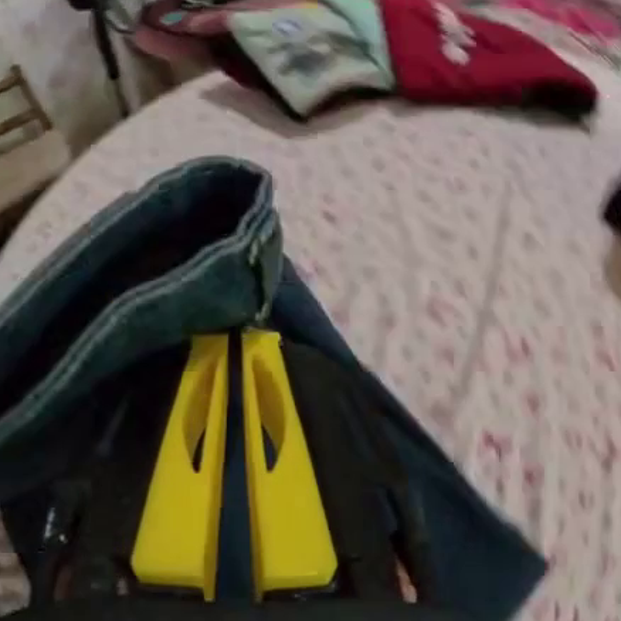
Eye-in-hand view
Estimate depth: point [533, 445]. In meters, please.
0.273 m from the camera.
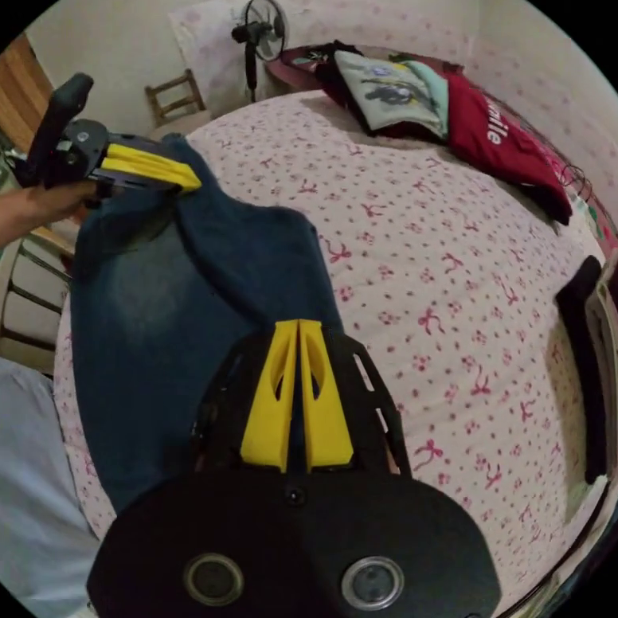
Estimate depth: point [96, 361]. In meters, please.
0.177 m from the camera.
